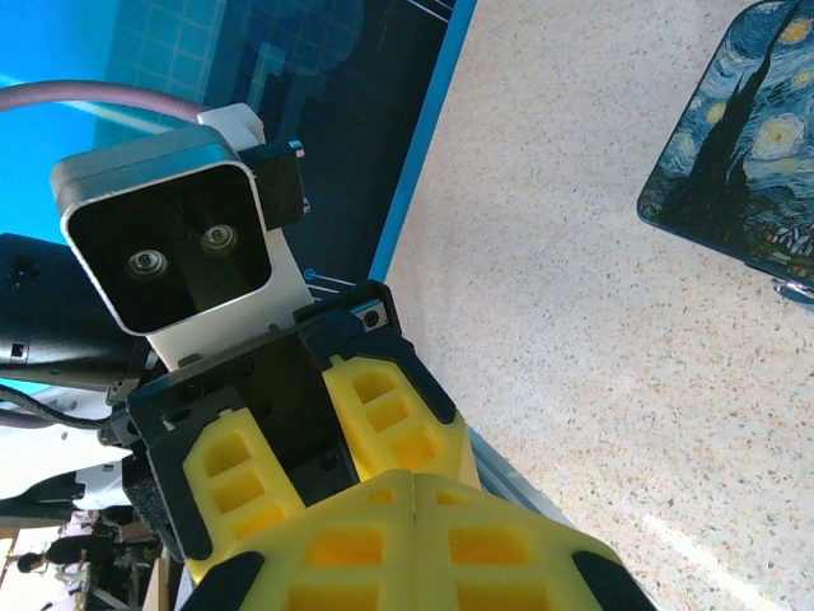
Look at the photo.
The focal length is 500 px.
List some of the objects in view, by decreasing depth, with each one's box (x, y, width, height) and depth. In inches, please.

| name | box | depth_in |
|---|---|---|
| blue cutting mat | [0, 0, 476, 299] | 28.8 |
| starry night tin case | [638, 0, 176, 289] | 10.3 |

